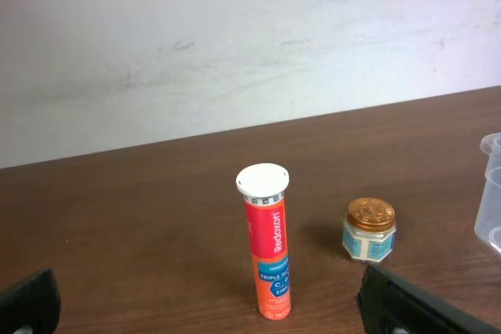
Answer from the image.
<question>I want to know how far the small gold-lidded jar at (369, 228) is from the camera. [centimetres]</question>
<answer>about 27.2 cm</answer>
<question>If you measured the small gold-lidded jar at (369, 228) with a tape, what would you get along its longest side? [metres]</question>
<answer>about 0.059 m</answer>
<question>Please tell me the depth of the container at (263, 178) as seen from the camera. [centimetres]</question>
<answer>about 20.0 cm</answer>
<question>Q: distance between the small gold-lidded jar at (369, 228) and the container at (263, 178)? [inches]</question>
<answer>about 5.3 in</answer>
